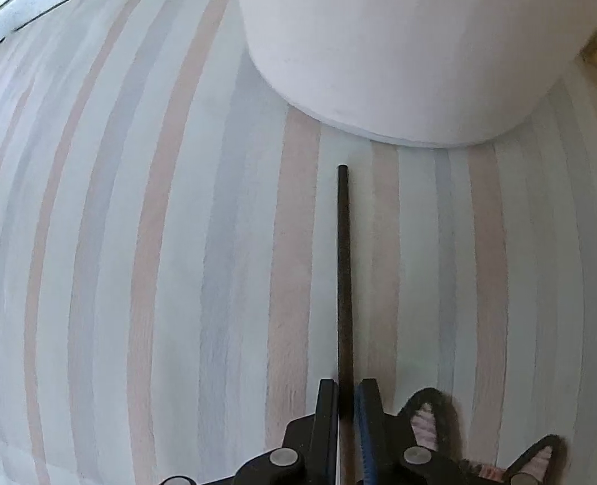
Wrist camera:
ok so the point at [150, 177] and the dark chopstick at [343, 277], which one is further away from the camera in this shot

point at [150, 177]

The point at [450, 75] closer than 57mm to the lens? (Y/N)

N

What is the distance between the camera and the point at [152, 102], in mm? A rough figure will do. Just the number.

168

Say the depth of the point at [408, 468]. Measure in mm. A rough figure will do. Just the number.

59

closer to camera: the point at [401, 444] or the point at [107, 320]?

point at [401, 444]

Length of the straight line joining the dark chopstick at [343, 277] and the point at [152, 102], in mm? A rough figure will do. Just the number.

140

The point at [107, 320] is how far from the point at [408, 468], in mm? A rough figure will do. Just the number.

141

